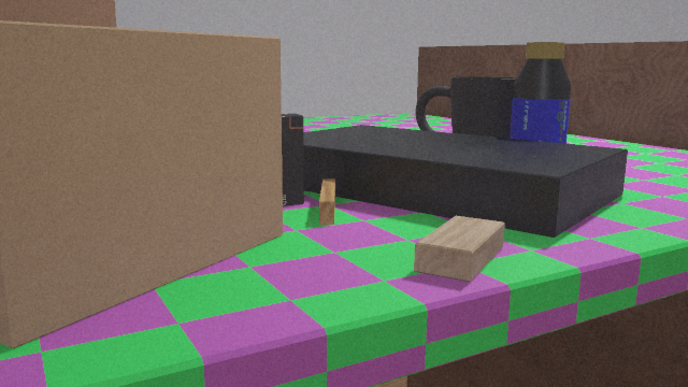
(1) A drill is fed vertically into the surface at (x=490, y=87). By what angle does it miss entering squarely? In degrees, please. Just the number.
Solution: 87
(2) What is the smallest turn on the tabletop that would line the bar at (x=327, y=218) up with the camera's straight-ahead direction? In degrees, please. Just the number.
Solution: 0
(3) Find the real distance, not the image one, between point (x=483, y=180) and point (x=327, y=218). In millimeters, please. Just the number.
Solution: 96
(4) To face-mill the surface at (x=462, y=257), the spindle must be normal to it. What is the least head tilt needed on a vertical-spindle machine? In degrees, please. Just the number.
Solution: 89
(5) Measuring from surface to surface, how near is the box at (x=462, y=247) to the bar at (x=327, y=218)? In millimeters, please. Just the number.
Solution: 73
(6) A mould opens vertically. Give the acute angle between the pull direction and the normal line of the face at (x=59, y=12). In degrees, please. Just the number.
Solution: 90
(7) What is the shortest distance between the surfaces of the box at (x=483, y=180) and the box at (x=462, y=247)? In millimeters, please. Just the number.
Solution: 36
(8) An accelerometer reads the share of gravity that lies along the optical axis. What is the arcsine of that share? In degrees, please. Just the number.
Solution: 13
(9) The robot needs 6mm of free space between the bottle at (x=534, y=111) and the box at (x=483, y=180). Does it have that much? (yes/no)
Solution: yes
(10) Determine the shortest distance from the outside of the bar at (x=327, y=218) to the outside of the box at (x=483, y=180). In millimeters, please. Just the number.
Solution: 4
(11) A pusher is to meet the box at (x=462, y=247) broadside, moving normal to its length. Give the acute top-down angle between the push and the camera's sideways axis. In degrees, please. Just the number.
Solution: 29
